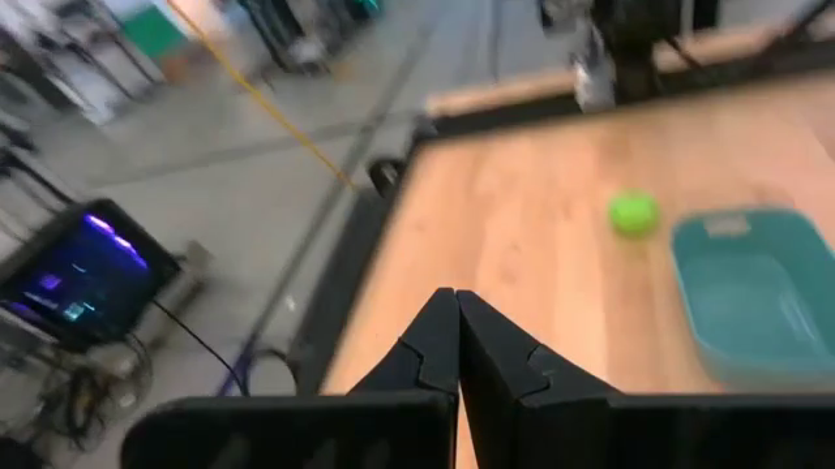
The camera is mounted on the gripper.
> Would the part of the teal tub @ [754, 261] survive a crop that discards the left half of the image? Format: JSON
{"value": "yes"}
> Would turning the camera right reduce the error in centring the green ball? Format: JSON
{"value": "yes"}
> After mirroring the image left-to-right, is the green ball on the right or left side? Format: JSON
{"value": "left"}
